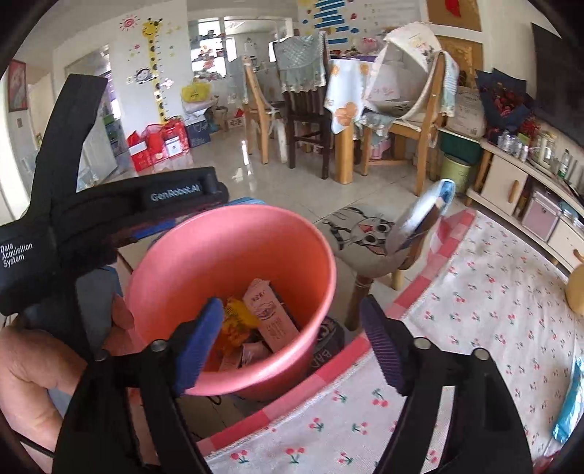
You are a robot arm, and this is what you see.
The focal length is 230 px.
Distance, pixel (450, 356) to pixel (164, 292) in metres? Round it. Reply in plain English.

In the real scene, pixel (450, 356) and pixel (164, 292) are separated by 0.28 meters, point to point.

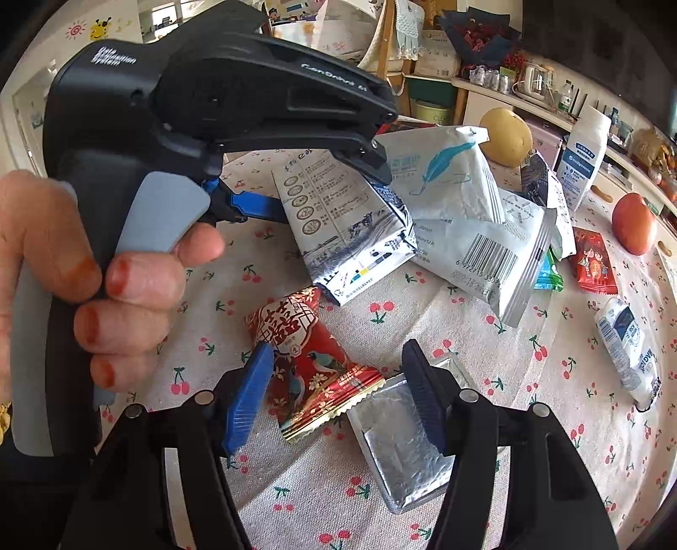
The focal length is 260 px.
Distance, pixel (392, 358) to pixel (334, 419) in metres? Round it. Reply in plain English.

In the real scene, pixel (392, 358) and pixel (334, 419) are separated by 0.04 meters, point to point.

